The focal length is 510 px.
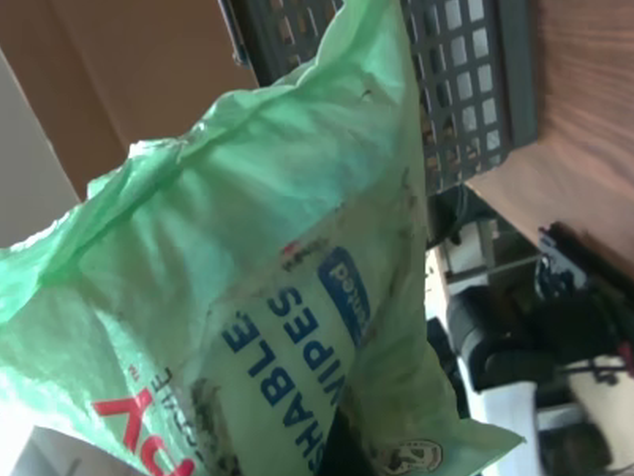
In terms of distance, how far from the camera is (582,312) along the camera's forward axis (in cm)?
46.2

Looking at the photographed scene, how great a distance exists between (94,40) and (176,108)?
202 mm

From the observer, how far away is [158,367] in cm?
6.6

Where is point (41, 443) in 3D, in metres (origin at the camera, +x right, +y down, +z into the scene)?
(-1.285, 0.962, 2.312)

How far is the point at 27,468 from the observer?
85.01 inches

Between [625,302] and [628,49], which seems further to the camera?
[625,302]

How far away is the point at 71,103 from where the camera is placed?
981 millimetres

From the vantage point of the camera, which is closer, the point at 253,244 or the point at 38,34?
the point at 253,244

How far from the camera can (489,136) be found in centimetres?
55.9

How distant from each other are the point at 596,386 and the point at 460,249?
2.535 ft

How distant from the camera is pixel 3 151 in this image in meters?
2.48

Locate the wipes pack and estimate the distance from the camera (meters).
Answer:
(252, 307), 0.072 meters

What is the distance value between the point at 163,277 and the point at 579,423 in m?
2.64

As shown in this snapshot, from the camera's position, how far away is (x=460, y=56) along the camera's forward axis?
510mm

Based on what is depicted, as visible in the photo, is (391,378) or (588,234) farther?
(588,234)

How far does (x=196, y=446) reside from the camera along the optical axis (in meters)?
0.07

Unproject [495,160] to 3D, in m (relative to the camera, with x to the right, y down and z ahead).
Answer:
(0.195, -0.085, 0.575)

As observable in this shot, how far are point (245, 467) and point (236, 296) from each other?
23mm
